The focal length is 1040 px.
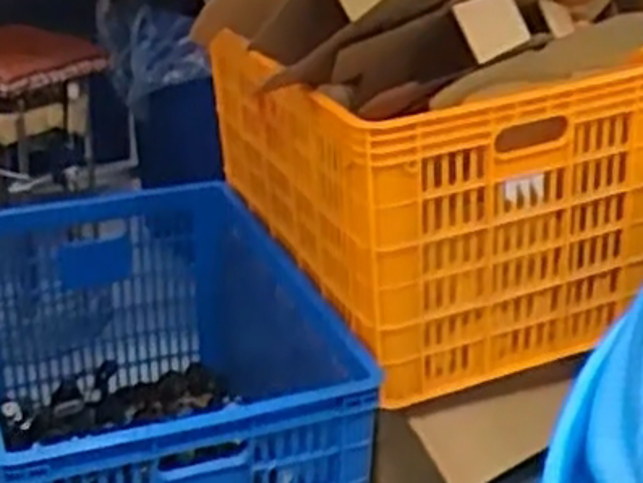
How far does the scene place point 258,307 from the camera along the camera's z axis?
1.783 meters

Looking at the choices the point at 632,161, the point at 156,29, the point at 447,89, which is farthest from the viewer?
the point at 156,29

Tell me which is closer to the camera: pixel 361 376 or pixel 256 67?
pixel 361 376

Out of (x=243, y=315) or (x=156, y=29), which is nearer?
(x=243, y=315)

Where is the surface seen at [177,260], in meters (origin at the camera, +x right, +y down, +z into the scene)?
(-0.254, 0.033, 1.826)

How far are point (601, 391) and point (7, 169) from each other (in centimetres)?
151.9

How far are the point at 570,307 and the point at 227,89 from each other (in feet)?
2.056

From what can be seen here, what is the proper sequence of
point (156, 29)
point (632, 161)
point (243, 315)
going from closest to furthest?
point (632, 161), point (243, 315), point (156, 29)

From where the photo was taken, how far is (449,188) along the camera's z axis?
1276 mm

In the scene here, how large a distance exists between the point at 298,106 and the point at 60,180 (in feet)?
2.402

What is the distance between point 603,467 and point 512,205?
0.853 m

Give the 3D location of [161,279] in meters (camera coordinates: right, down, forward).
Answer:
(-0.283, 0.067, 1.834)

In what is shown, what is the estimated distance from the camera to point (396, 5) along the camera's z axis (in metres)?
1.181

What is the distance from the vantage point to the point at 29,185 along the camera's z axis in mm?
1884

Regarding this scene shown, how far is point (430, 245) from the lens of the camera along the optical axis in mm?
1286

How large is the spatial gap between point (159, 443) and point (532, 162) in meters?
0.566

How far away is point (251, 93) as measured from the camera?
5.055ft

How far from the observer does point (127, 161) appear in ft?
7.943

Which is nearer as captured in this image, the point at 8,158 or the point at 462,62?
the point at 462,62

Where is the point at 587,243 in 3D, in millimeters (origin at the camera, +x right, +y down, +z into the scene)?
(351, 3, 1383)

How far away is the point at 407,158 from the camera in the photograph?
4.007 feet

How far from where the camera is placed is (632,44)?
1278mm

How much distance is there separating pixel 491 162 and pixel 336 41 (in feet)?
0.810
